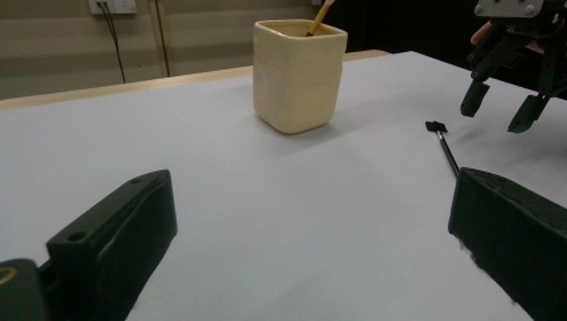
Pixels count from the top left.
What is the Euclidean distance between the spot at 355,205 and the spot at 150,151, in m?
Roughly 0.21 metres in a straight line.
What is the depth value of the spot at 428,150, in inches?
The camera is 13 inches from the spot at 428,150.
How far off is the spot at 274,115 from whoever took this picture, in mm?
328 millimetres or so.
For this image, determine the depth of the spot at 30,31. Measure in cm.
I'd say 107 centimetres.
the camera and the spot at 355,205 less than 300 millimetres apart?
yep
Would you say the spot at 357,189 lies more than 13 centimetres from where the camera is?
yep
